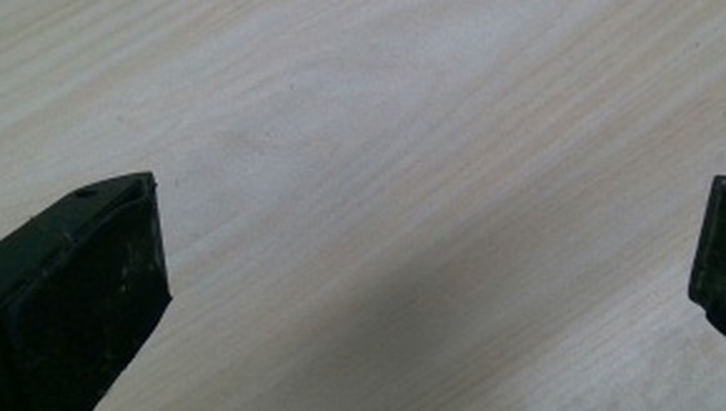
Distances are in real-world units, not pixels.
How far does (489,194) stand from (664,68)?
0.065 m

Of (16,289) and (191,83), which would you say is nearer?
(16,289)

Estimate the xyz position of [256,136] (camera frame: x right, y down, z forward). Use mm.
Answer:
(-31, -20, 160)

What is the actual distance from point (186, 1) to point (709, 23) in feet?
0.522

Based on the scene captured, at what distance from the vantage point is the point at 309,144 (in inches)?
6.23

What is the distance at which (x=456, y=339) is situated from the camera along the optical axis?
0.477ft

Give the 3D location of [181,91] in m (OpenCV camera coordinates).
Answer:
(-0.054, -0.034, 0.164)

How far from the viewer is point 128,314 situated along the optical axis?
8.4cm

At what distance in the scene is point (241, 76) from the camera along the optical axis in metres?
0.164

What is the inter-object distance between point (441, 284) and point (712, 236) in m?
0.074

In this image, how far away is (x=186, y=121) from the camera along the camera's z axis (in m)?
0.163

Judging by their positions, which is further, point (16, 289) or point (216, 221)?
point (216, 221)

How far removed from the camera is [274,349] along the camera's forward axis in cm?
14.9

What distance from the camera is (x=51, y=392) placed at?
0.223ft

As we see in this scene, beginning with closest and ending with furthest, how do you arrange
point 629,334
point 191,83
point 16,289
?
point 16,289, point 629,334, point 191,83

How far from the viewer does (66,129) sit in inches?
6.51

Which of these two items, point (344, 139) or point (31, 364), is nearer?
point (31, 364)

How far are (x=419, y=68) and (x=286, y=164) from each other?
0.158 ft

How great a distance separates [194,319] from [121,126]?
61 millimetres

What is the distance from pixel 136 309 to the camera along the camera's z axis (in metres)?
0.086

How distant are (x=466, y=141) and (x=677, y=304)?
0.236ft

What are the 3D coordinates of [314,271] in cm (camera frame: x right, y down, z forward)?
(-1.3, 1.8, 15.2)

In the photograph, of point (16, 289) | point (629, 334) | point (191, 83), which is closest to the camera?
point (16, 289)
